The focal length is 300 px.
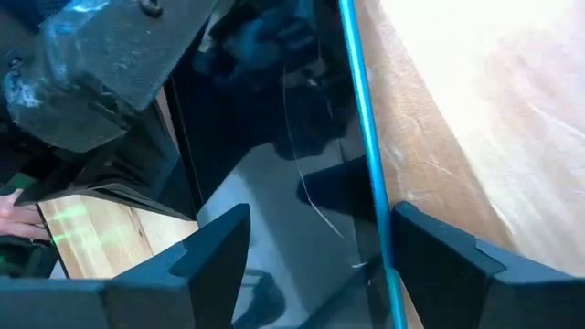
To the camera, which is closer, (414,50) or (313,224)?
(414,50)

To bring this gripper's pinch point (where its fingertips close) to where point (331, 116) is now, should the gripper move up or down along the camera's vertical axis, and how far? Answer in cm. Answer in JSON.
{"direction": "up", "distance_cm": 3.6}

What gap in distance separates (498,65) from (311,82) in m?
0.055

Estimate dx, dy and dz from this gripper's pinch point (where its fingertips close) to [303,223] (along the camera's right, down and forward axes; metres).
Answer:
(-0.006, 0.005, 0.011)

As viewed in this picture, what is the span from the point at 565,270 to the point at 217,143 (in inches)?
5.10

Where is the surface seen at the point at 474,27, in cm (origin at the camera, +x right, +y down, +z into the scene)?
(4.7, -3.6, 7.6)

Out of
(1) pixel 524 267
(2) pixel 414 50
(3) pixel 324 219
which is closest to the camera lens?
(1) pixel 524 267

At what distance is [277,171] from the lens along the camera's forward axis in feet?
0.403

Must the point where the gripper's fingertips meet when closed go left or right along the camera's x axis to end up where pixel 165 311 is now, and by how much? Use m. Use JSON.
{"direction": "left", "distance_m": 0.031}

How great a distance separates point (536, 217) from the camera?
79 mm

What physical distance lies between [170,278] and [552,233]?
0.310 feet

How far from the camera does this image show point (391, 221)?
0.099 meters

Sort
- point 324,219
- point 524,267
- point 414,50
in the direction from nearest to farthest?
1. point 524,267
2. point 414,50
3. point 324,219

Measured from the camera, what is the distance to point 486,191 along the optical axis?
0.084 meters

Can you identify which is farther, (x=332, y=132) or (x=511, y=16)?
(x=332, y=132)

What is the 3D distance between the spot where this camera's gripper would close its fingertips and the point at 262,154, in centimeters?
3.7

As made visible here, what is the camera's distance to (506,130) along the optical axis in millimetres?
77

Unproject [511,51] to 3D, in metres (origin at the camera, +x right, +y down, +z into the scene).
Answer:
(0.055, -0.028, 0.073)

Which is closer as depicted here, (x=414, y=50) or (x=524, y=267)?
(x=524, y=267)

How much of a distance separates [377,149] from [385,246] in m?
0.033

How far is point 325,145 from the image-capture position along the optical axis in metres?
0.107

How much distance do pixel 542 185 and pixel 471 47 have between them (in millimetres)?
41

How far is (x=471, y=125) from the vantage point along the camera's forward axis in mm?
82

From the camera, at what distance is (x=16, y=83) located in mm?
69

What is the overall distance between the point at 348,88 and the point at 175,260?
0.236ft

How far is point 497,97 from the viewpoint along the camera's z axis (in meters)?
0.077

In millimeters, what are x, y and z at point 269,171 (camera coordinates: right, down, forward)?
(-10, 2, 125)
